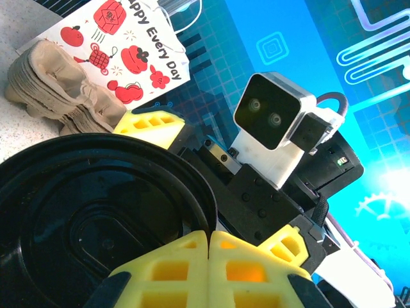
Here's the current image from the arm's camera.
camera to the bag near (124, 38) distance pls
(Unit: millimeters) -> Roughly 474 mm
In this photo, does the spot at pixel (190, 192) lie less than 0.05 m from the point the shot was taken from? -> No
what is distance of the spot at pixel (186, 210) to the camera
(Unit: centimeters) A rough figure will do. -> Roughly 10 cm
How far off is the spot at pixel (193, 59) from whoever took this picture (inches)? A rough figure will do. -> Roughly 30 in
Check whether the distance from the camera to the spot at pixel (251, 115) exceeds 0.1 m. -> Yes
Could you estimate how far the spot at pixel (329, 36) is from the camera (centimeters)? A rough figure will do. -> Roughly 66 cm
